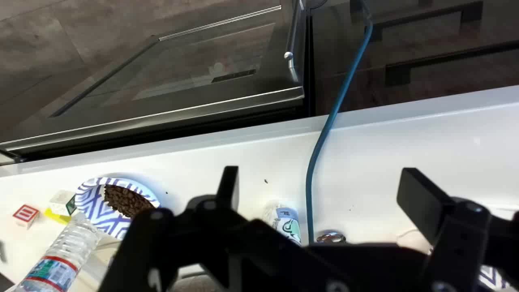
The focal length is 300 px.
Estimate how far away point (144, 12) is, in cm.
142.4
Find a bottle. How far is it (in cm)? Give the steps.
Pixel: (61, 257)
Opposite edges: (47, 250), (77, 274)
Apparent span = sqrt((77 - 47)^2 + (274 - 250)^2) = 38 px
Actual span: about 6.3 cm
Distance = focal length * actual span / apparent span = 300 * 6.3 / 38 = 49.7 cm
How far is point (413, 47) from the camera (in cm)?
58.2
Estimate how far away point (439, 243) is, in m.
0.089
